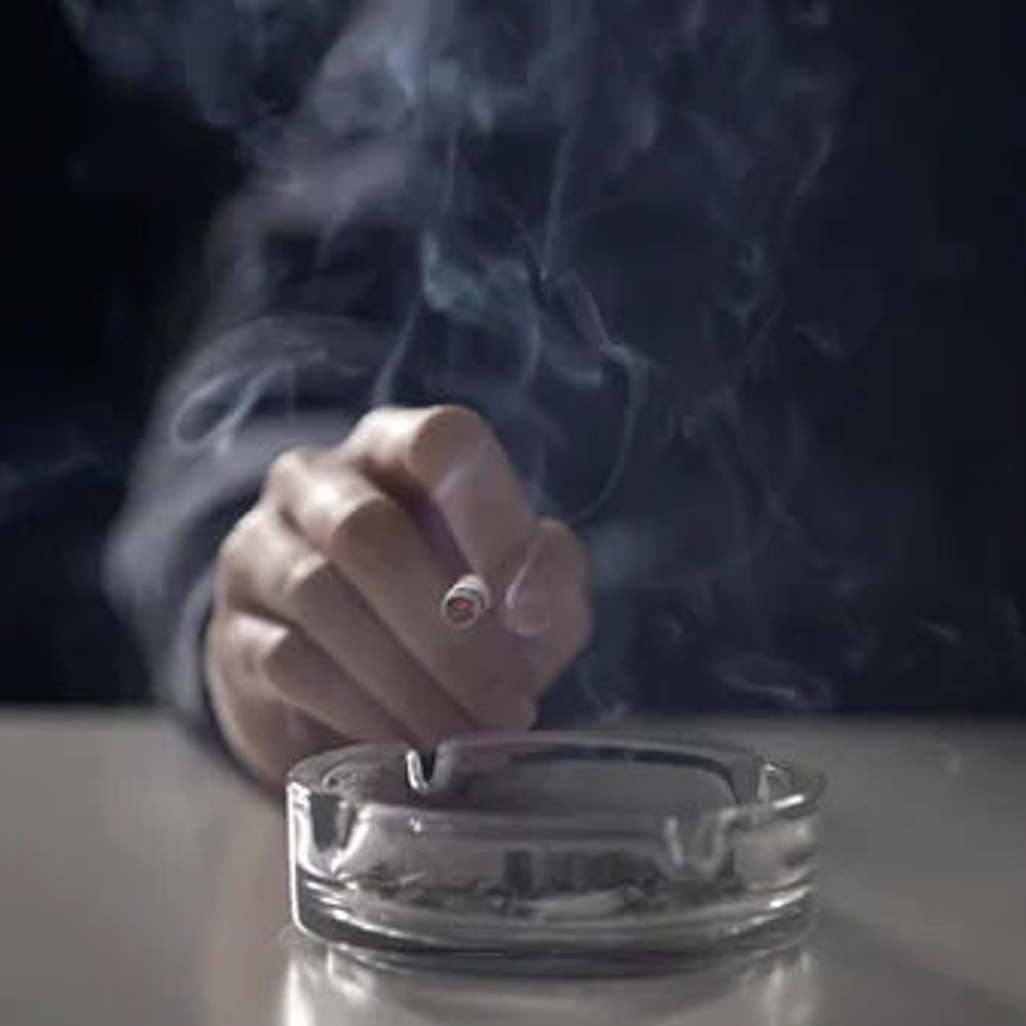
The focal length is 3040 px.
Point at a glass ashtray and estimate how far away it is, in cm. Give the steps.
Location: (555, 850)
Edge pixels: (293, 850), (811, 857)
Size in the image = √((811 − 293)² + (857 − 850)²) = 518 px
Actual size ≈ 10.4 cm
Depth = focal length × actual size / size in the image = 3040 × 10.4 / 518 = 61.0 cm
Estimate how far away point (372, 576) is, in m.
0.759
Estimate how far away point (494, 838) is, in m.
0.603
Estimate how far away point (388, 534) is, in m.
0.761
